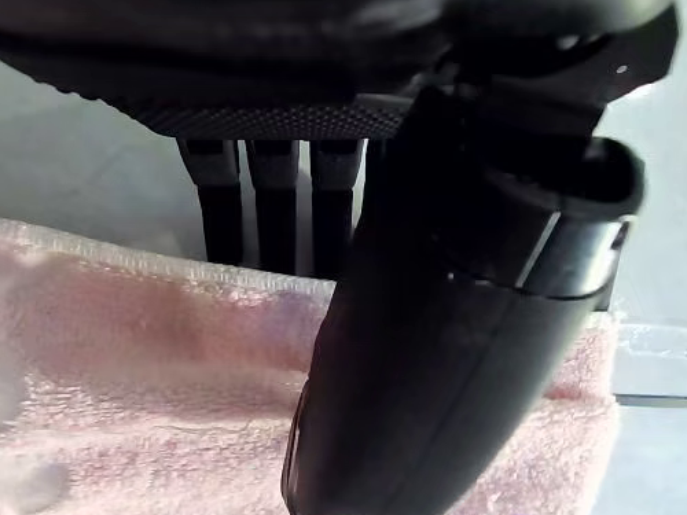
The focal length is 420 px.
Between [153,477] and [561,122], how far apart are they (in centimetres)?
12.5

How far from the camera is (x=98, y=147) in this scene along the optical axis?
18.3 cm

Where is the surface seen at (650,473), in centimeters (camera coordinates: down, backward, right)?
(11.7, -22.8, 16.6)

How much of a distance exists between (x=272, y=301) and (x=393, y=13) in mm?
90

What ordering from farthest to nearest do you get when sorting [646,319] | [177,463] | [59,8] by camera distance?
[646,319] > [177,463] > [59,8]

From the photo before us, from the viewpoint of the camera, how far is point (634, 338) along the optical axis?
0.222 m

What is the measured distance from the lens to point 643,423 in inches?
8.87

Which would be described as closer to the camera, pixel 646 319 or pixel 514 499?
pixel 514 499

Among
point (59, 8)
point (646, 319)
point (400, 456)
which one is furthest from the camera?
point (646, 319)

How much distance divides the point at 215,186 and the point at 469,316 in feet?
0.290

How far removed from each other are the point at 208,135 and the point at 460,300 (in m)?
0.059

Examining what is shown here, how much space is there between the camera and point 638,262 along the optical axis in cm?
21.9

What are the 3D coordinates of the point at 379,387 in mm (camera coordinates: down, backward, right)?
(20, -64, 6)

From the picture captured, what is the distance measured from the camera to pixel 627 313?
0.221 m

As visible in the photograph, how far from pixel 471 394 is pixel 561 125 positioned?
3.8 cm

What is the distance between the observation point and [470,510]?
0.394 feet

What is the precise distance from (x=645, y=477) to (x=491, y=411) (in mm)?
238

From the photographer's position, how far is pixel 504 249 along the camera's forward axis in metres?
0.052

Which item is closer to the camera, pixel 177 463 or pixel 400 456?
pixel 400 456

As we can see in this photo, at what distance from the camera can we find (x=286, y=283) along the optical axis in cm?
12.6

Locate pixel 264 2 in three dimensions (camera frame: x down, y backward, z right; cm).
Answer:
(-2.7, -4.6, -0.8)

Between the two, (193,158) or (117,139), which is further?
(117,139)

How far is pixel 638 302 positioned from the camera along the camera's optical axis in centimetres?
22.1
